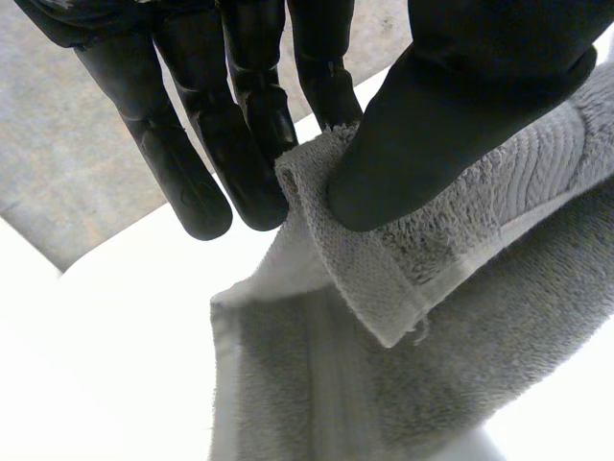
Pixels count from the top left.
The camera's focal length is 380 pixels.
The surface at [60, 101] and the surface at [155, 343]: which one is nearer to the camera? The surface at [155, 343].
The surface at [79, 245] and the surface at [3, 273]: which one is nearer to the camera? The surface at [3, 273].
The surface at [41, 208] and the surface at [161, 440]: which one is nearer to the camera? The surface at [161, 440].
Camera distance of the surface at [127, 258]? Estimated at 57.4 centimetres.
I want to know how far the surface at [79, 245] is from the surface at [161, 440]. Roughly 56.4 centimetres.
